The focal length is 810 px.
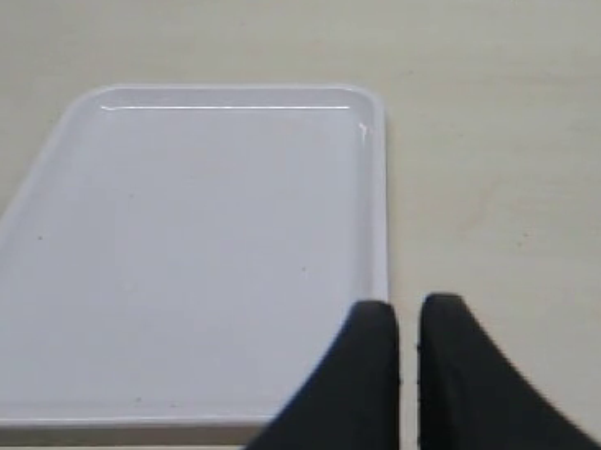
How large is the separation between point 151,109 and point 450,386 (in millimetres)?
483

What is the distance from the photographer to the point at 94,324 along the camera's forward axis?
0.397 meters

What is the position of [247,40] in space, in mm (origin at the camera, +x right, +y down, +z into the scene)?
(-42, -146, 637)

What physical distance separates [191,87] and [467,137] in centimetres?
18.7

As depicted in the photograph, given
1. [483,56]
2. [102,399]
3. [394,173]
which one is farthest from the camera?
[483,56]

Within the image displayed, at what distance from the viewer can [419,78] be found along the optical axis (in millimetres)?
582

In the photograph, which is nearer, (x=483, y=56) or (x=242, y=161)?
(x=242, y=161)

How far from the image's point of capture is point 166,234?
1.464ft

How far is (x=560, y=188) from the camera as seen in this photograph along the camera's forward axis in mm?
468

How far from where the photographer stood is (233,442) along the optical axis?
13.53 inches

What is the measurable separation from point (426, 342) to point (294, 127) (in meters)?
0.429

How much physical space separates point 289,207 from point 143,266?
0.283 feet

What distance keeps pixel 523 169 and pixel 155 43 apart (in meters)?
0.310

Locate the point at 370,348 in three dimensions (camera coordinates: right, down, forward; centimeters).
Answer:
(0.8, 1.5, 9.8)

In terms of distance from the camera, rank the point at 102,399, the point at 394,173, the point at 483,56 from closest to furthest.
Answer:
the point at 102,399 → the point at 394,173 → the point at 483,56

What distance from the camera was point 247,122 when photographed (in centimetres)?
53.0

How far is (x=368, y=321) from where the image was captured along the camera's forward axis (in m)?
0.107

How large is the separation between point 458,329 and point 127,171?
1.340 feet

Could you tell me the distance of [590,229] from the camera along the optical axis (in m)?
0.438

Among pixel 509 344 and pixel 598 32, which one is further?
pixel 598 32

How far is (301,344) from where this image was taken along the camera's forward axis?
1.248ft

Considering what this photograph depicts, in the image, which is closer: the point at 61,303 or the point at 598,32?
the point at 61,303

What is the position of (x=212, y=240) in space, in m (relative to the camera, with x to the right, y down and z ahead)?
(-0.046, 0.008, 0.440)
